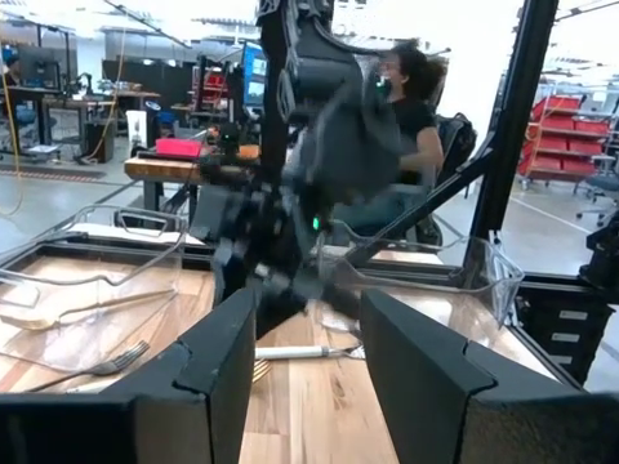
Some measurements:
Say how much deeper the spot at <117, 31> sits than the spot at <170, 331>. Answer in centimeters. Roughly is fine. Return JSON.
=> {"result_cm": 403}
Is the spot at <596, 111> nearer to the camera than the spot at <537, 68>, or the other way round? Return JSON.
=> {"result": "spot at <537, 68>"}
distance camera the spot at <88, 228>
Answer in centimeters. Roughly is fine. Return JSON.
=> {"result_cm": 74}
How far is the spot at <54, 92> from where the picture was taken? Answer in centimeters. Roughly is fine. Return JSON.
=> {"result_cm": 455}
Based on this photo, what's the distance between the spot at <88, 228> and the spot at <170, 331>? Answer in centimeters. Roughly is fine. Return JSON.
=> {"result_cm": 36}
What's the range from the camera to the spot at <178, 254>? Answer in centimeters. Roughly is fine. Return JSON.
=> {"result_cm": 60}
So how far is the spot at <117, 31> from the spot at <54, 92>? Answer in centimeters. Roughly is fine. Return JSON.
=> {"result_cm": 100}
